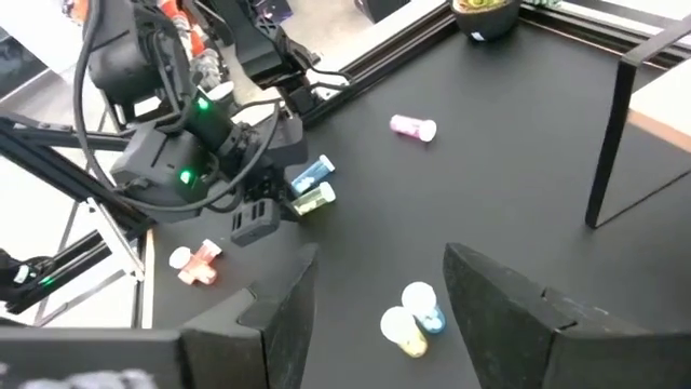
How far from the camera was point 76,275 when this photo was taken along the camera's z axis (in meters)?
0.615

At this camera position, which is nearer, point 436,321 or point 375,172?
point 436,321

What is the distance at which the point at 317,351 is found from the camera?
0.355 meters

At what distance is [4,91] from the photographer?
3.975m

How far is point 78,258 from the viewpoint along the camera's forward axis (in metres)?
0.620

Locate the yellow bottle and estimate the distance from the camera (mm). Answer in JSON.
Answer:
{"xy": [314, 197], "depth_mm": 470}

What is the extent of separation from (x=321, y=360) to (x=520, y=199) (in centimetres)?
26.5

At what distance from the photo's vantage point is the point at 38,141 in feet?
1.524

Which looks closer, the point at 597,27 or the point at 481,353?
the point at 481,353

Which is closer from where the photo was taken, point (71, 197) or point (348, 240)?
point (348, 240)

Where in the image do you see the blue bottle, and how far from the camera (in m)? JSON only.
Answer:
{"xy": [311, 174], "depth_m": 0.502}

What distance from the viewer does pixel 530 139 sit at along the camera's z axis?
40.6 cm

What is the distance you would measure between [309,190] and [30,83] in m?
5.234

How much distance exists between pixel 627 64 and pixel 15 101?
19.185ft

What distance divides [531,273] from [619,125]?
0.492ft

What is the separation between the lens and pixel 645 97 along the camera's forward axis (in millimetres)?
211

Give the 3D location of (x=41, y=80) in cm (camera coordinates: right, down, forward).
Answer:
(-366.4, -139.6, 414.7)

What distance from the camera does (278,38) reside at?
0.497 meters

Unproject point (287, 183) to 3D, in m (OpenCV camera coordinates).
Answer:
(-0.077, -0.018, 0.458)
